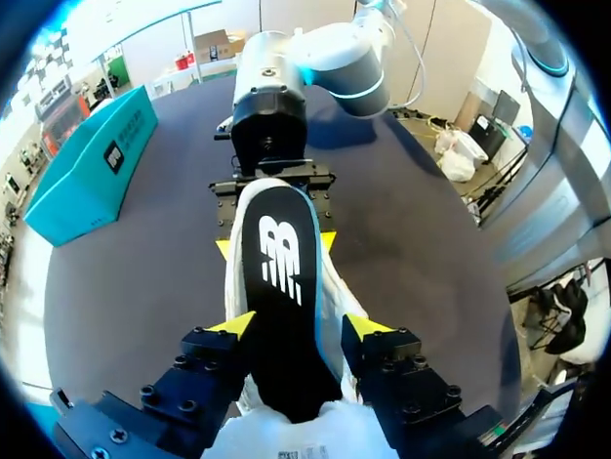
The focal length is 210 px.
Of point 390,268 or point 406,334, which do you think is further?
point 390,268

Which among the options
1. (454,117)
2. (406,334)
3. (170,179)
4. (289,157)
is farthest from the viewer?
(454,117)

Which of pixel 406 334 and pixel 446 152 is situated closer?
pixel 406 334

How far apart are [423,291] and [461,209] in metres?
0.195

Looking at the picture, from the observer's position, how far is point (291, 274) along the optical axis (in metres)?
0.128

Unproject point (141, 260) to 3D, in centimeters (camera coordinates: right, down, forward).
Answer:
(-23.9, 4.3, 22.8)

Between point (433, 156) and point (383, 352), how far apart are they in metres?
2.136

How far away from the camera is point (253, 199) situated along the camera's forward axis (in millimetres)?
139

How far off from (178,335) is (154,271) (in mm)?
94

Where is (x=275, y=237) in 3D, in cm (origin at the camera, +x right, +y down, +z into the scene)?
(-1.9, 0.5, 13.4)

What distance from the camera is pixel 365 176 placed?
321 millimetres

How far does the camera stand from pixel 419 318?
0.677ft

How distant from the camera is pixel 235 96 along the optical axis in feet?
0.680

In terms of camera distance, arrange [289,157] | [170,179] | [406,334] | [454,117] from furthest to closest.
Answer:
[454,117], [170,179], [289,157], [406,334]

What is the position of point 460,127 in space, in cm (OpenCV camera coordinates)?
(201.9, -134.5, 188.1)

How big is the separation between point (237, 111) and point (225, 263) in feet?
0.561

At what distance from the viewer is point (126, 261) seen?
225 mm

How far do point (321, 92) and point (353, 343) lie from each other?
24.20 inches

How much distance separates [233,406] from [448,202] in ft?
1.435

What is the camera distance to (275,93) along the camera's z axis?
145mm

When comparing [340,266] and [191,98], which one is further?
[191,98]

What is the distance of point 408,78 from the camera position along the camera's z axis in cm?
160.8

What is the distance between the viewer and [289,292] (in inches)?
4.96
